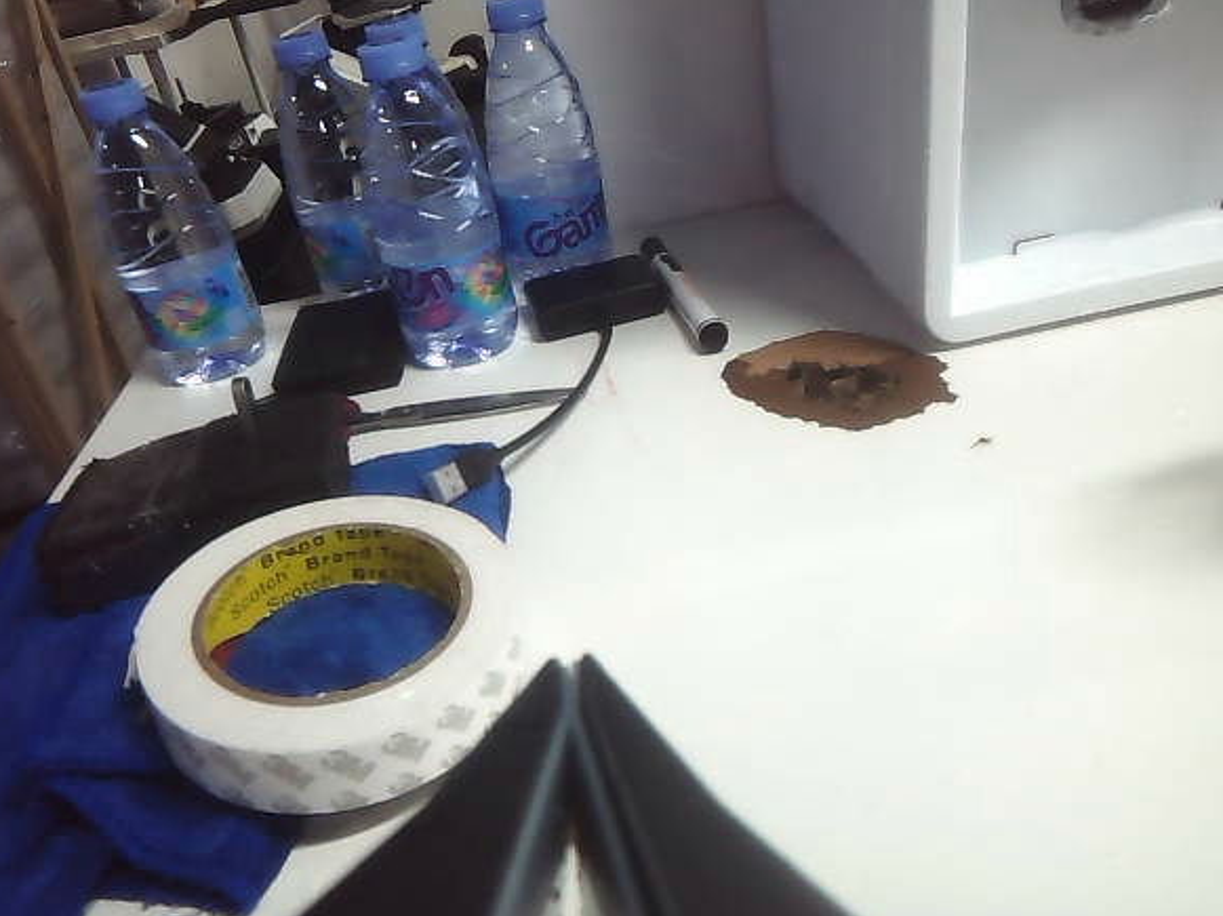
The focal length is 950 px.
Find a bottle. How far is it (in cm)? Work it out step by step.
Position in the image: (182, 274)
Edge pixels: (113, 250), (217, 210)
Size in the image = √((217 − 113)² + (250 − 210)²) = 111 px
Physical size ≈ 6.1 cm
Depth = focal length × physical size ÷ size in the image = 950 × 6.1 ÷ 111 = 52.2 cm
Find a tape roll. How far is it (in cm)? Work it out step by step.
Position in the image: (335, 752)
Edge pixels: (143, 688), (513, 625)
Size in the image = √((513 − 143)² + (688 − 625)²) = 375 px
Physical size ≈ 11.0 cm
Depth = focal length × physical size ÷ size in the image = 950 × 11.0 ÷ 375 = 27.9 cm
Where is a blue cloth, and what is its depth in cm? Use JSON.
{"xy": [32, 797], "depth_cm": 30.0}
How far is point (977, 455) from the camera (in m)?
0.383
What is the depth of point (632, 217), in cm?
67.9
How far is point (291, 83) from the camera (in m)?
0.574
